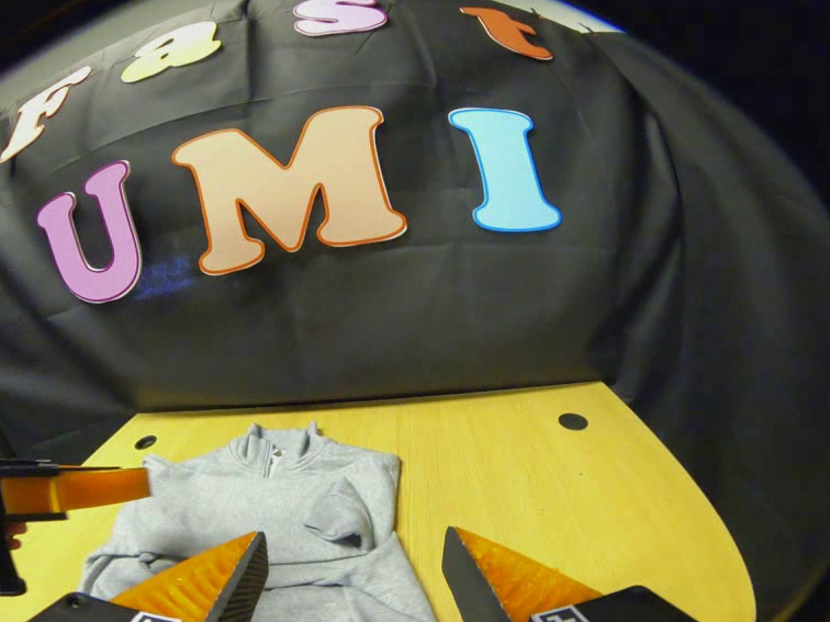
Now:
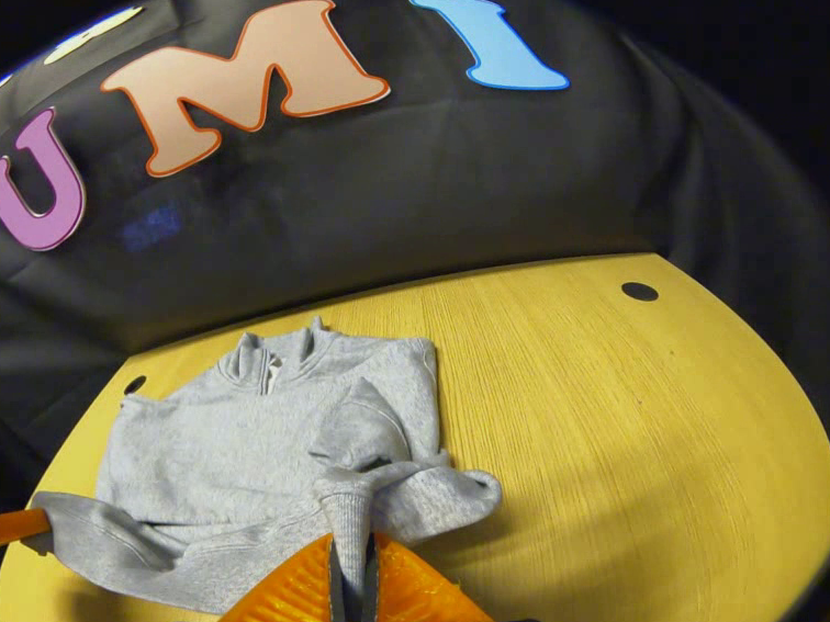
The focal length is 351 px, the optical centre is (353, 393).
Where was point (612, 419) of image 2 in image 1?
[518, 522]
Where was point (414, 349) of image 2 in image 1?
[385, 462]
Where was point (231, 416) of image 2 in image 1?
[240, 491]
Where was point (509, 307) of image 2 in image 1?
[462, 431]
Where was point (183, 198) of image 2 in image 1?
[221, 294]
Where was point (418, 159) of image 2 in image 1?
[415, 301]
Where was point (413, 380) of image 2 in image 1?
[380, 484]
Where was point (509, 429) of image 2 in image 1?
[442, 524]
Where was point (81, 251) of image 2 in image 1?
[121, 313]
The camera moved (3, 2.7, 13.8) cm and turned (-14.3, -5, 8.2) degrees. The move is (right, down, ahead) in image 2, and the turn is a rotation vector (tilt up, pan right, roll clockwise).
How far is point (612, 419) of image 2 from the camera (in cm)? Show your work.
In image 1: (518, 522)
Lens distortion: too large to triangulate
Estimated depth ~ 24.0 cm
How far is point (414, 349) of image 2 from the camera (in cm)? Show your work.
In image 1: (385, 462)
Lens distortion: too large to triangulate
Estimated depth ~ 34.1 cm
